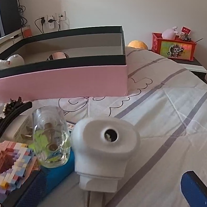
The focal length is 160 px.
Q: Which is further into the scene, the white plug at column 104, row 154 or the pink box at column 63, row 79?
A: The pink box
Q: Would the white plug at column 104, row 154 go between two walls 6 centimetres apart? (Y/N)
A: Y
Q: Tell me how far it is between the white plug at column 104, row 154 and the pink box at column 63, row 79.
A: 145 millimetres
